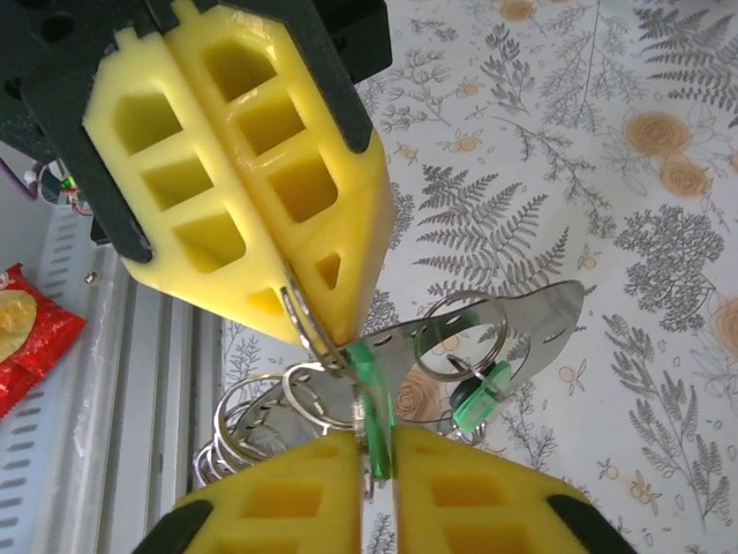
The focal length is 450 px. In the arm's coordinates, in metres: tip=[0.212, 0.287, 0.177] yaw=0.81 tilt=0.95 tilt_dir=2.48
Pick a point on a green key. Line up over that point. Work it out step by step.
Green key: pixel (371, 382)
Where the gripper would land: (421, 493)
Gap right in the picture ≈ 0.001 m
Gap up in the picture ≈ 0.009 m
Picture right, in the arm's axes = (cos(yaw), sin(yaw)) = (cos(0.81), sin(0.81)) = (0.689, 0.724)
Picture up, in the arm's axes = (-sin(yaw), cos(yaw)) = (-0.724, 0.689)
Move = gap right × picture right + gap up × picture up = 0.001 × (0.689, 0.724) + 0.009 × (-0.724, 0.689) = (-0.006, 0.007) m
Goal = tip + move = (0.212, 0.287) + (-0.006, 0.007) = (0.206, 0.294) m
Distance to move = √((-0.006)² + 0.007²) = 0.009 m
Already lined up (within 0.02 m)? 0.009 < 0.02, so yes
